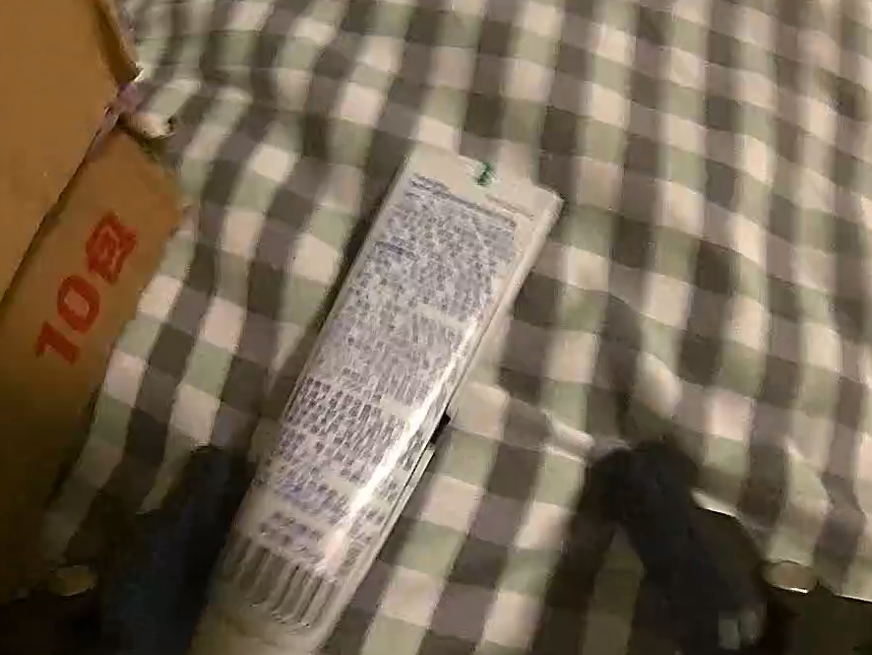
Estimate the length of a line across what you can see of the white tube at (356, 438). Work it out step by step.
Actual span: about 2.6 cm
Opposite edges: (288, 403), (423, 472)
Span in the image = sqrt((423 - 288)^2 + (472 - 403)^2) = 152 px
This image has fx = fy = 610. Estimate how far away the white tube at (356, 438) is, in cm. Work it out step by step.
Depth = focal length * actual span / span in the image = 610 * 2.6 / 152 = 10.4 cm
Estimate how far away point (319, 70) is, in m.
0.142
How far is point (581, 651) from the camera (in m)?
0.085
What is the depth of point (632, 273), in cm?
11.7
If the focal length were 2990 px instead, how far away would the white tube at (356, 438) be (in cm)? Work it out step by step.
Depth = focal length * actual span / span in the image = 2990 * 2.6 / 152 = 51.1 cm
